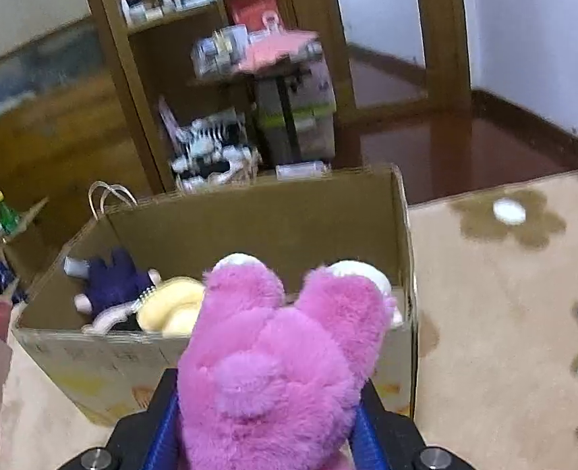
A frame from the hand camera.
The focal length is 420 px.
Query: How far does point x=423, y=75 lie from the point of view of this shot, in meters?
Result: It's roughly 1.903 meters from the lens.
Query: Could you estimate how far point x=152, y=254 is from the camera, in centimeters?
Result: Somewhere near 34.1 centimeters.
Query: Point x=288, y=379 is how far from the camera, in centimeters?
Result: Roughly 8.1 centimeters from the viewpoint.
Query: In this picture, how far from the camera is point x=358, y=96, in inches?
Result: Point x=358, y=96 sits about 75.2 inches away.
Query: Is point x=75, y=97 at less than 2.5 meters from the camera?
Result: yes
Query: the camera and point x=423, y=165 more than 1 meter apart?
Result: yes
